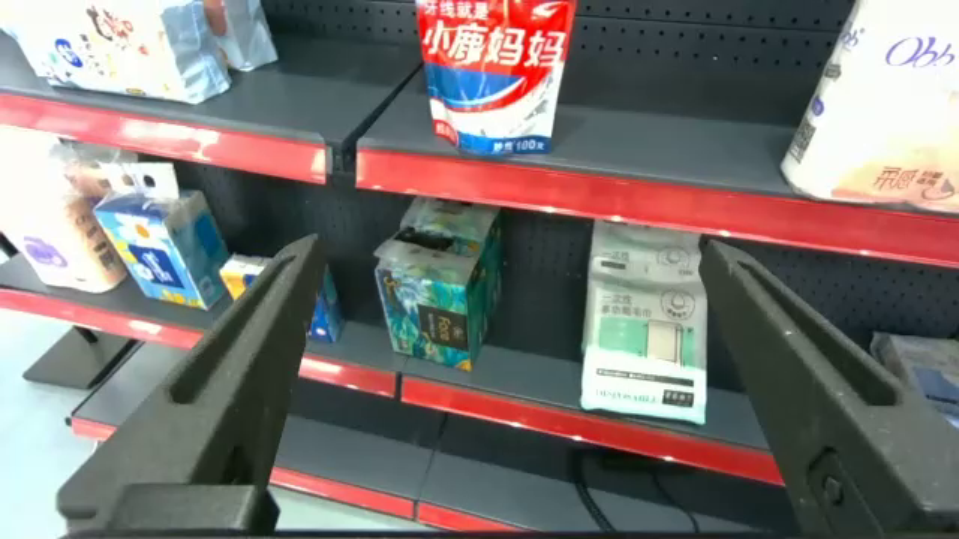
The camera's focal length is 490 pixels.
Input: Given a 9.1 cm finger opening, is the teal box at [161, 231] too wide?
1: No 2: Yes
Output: 2
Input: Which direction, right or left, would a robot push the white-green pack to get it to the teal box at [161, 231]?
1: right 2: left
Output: 2
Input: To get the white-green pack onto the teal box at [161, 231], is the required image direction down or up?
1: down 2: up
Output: 2
